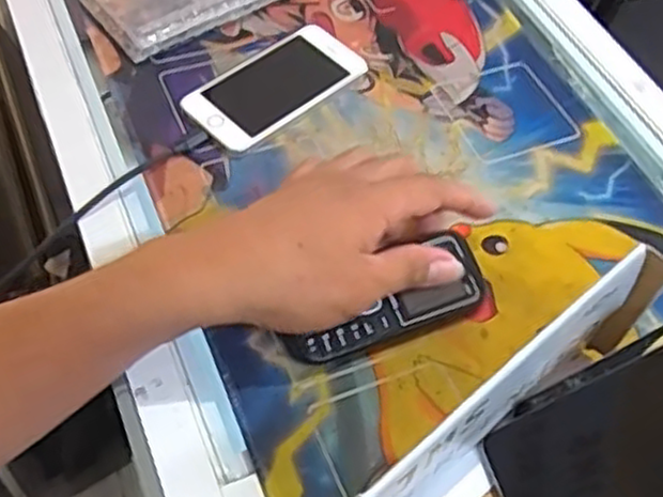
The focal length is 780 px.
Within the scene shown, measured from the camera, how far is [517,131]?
51.6 centimetres

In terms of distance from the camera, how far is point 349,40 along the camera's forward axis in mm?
544

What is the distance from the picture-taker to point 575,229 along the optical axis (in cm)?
47.6

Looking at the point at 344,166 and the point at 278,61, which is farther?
the point at 278,61

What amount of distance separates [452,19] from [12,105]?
0.793m

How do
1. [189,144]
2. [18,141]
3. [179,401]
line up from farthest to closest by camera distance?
[18,141]
[189,144]
[179,401]

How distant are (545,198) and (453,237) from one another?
8.6cm

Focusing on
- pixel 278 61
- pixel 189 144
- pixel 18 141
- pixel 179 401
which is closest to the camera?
pixel 179 401

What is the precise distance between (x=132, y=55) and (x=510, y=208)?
261 millimetres

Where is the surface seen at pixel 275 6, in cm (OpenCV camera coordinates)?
(-4.0, -17.3, 55.3)

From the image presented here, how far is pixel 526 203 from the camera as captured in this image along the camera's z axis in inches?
18.94

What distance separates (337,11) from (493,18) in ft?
0.384

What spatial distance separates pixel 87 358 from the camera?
0.349m

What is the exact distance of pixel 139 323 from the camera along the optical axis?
0.349 m

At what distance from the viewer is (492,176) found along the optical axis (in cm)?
49.1

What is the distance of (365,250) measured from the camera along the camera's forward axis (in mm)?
375

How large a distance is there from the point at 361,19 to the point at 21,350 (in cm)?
34.4

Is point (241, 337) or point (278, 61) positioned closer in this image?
point (241, 337)

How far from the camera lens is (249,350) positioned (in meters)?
0.402

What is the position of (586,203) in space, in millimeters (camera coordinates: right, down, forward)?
(157, -28, 488)

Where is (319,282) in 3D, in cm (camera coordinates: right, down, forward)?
(-0.6, 1.6, 36.0)

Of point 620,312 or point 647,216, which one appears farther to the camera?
point 647,216

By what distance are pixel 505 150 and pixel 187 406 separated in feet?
0.857
